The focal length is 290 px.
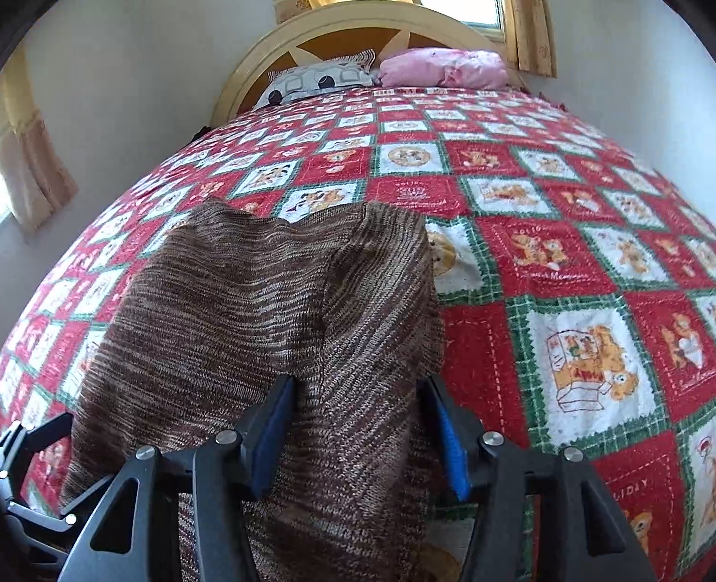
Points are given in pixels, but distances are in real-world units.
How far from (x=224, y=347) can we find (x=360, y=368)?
2.71 inches

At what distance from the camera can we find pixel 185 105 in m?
1.38

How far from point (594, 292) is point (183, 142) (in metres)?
2.24

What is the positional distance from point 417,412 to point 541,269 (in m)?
0.12

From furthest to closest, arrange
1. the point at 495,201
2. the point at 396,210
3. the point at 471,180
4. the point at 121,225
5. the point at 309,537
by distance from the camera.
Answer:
the point at 121,225, the point at 471,180, the point at 495,201, the point at 396,210, the point at 309,537

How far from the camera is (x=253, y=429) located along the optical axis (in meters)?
0.07

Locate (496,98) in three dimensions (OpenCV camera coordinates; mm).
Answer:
(443, -627, 698)

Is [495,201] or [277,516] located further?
[495,201]

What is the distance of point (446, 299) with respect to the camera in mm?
149

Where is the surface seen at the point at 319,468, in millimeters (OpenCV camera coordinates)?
(-13, 57, 80)

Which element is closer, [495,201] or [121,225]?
[495,201]

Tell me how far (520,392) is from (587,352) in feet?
0.15

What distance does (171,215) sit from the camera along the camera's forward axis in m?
0.34

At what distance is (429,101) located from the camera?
2.110 ft

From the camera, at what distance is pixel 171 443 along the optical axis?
9.4 centimetres

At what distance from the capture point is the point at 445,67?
0.88m

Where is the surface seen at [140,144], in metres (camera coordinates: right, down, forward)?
(-1.425, -0.989, 1.313)

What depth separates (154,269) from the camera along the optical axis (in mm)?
148

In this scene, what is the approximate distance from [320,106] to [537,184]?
79.1 centimetres

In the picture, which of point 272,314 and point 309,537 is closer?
point 309,537

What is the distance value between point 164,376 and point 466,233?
0.21 metres

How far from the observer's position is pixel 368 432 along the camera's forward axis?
84 millimetres

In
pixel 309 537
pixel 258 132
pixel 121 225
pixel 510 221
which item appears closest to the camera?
pixel 309 537
